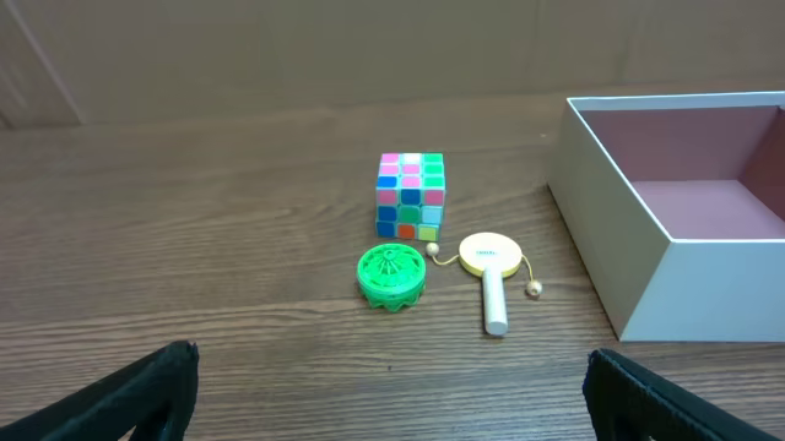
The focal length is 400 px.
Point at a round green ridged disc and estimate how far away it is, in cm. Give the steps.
Pixel: (391, 276)
Edges: (357, 277), (425, 277)
Size in pixels = 425 - 357 = 68 px
Physical size ≈ 5.0 cm
Depth = focal length * physical size / size in pixels = 400 * 5.0 / 68 = 29.4 cm
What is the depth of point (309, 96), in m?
0.584
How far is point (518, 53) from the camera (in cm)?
57.0
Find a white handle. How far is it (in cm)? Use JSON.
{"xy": [492, 276], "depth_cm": 30.4}
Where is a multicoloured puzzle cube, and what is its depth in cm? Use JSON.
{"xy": [411, 194], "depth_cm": 32.6}
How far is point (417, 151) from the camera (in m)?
0.480
